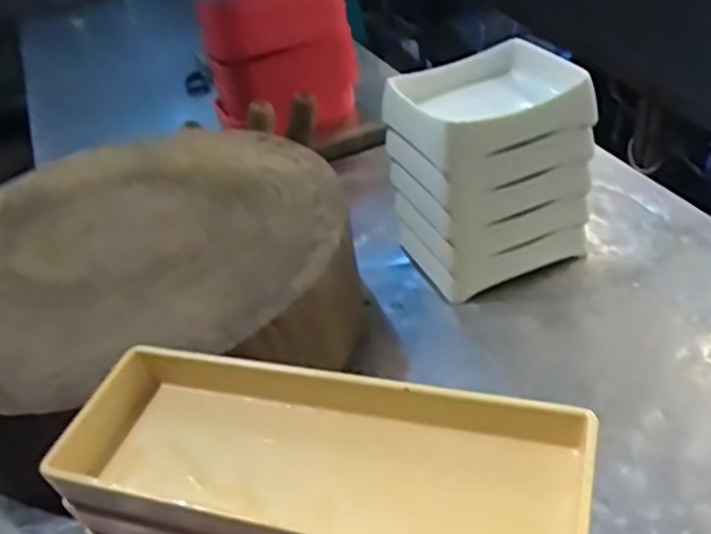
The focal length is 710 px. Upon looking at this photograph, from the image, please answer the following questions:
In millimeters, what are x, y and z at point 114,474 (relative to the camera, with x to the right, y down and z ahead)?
(-141, 121, 414)

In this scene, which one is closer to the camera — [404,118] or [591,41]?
[404,118]

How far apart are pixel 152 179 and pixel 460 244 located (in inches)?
12.28

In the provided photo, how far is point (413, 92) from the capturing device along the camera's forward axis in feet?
2.127

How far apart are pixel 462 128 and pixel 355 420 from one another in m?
0.269

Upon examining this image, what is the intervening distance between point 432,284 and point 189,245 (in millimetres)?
239

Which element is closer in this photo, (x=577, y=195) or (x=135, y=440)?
(x=135, y=440)

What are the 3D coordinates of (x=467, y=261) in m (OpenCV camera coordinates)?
(0.102, -0.005, 0.645)

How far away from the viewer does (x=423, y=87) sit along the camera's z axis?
656 mm

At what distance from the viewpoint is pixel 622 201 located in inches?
30.15

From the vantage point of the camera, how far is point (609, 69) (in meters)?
1.558

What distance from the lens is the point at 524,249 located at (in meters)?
0.668

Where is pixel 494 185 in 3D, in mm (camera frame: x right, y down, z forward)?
(119, -70, 609)

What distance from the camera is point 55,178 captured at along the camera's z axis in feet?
2.350

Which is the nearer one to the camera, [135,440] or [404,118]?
[135,440]

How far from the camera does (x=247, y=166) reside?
749 mm

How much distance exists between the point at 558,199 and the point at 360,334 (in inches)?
8.70

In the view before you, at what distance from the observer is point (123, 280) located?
0.570 m

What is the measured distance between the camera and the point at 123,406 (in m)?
0.435

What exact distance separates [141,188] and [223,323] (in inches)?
9.22

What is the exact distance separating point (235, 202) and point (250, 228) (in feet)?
0.125

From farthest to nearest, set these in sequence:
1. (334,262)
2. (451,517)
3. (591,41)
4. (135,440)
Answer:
(591,41) → (334,262) → (135,440) → (451,517)

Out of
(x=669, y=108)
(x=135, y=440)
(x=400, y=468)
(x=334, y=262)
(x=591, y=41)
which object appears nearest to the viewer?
(x=400, y=468)
